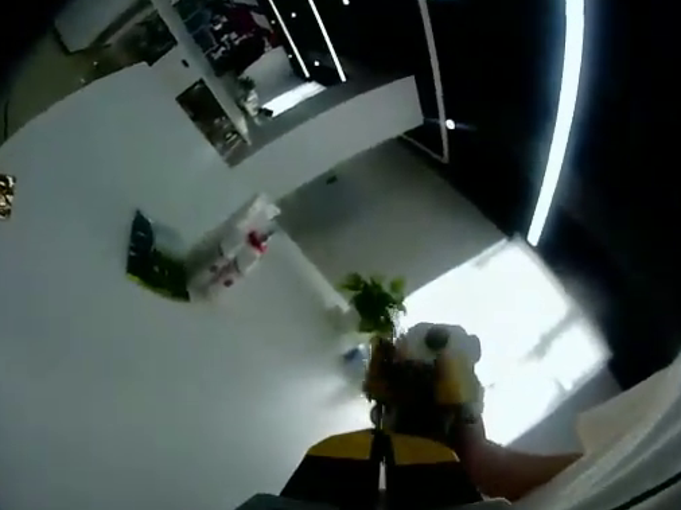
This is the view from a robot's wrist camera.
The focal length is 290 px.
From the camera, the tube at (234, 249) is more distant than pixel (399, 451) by 1.2 ft.
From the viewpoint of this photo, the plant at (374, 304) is 4.2 ft away.
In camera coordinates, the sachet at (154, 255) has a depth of 1.2 ft.
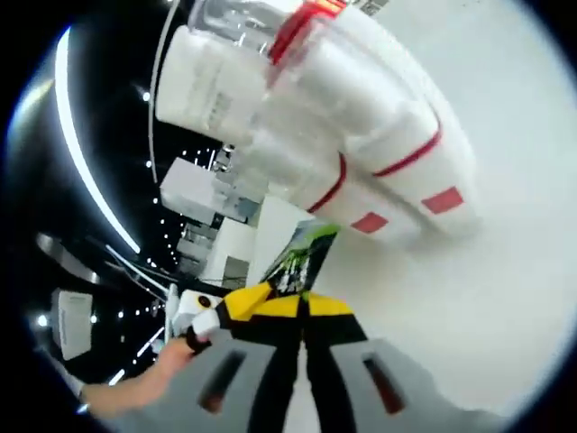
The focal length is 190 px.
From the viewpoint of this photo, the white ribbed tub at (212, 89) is 0.2 ft away.
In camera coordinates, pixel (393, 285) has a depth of 0.4 ft.
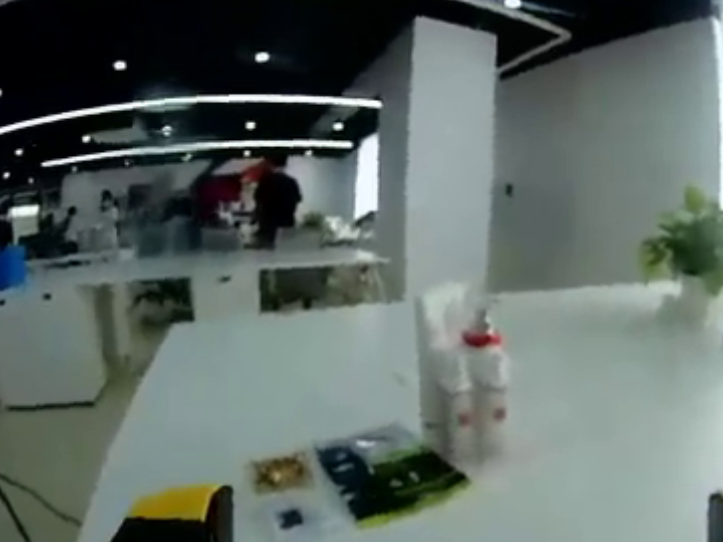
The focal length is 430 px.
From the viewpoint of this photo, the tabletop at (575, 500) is 1.0 ft away.
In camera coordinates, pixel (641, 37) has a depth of 7.2 ft.
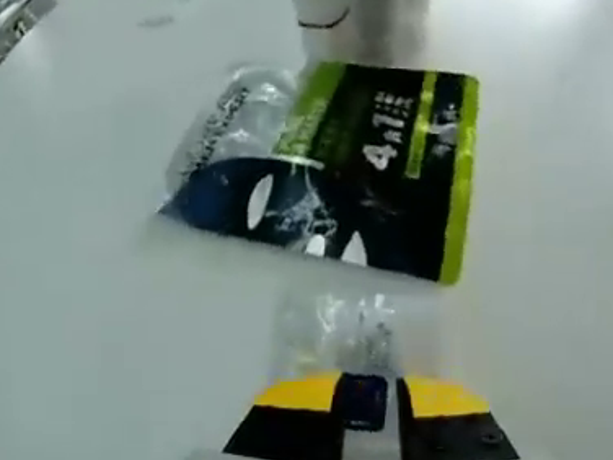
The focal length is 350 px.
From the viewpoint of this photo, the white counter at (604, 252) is 0.4 ft away.
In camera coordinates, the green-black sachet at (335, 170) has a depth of 0.5 ft.
